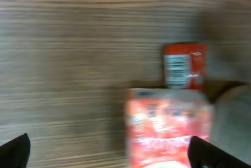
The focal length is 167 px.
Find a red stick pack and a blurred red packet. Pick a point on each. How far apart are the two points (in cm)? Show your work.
Red stick pack: at (183, 65), depth ≈ 12.4 cm
Blurred red packet: at (168, 129), depth ≈ 11.4 cm
Gap across the image ≈ 4.7 cm
Depth gap = 12.4 - 11.4 = 1.0 cm
Distance = √(gap across the image² + depth gap²) = √(4.7² + 1.0²) = 4.8 cm
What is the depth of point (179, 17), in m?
0.12
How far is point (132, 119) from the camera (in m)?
0.11
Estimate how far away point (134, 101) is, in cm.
11.3
